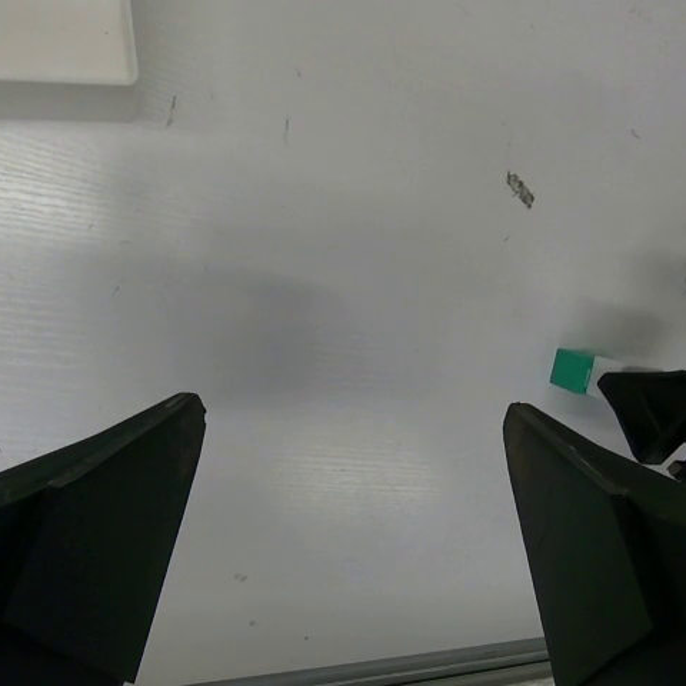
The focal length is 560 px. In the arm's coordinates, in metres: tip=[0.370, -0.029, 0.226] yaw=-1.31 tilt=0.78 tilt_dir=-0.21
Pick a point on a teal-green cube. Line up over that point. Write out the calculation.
Teal-green cube: pixel (570, 372)
Spot straight below the gripper: (221, 311)
Error right in the picture ≈ 0.262 m
Error up in the picture ≈ -0.060 m
Picture right, in the arm's axes = (cos(yaw), sin(yaw)) = (cos(-1.31), sin(-1.31)) = (0.258, -0.966)
Picture up, in the arm's axes = (-sin(yaw), cos(yaw)) = (0.966, 0.258)
Move = error right × picture right + error up × picture up = 0.262 × (0.258, -0.966) + (-0.060) × (0.966, 0.258) = (0.010, -0.269) m
Goal = tip + move = (0.370, -0.029) + (0.010, -0.269) = (0.380, -0.298) m
Distance to move = √(0.010² + (-0.269)²) = 0.269 m
Lined up before moving (within 0.02 m)? 0.269 ≥ 0.02, so no
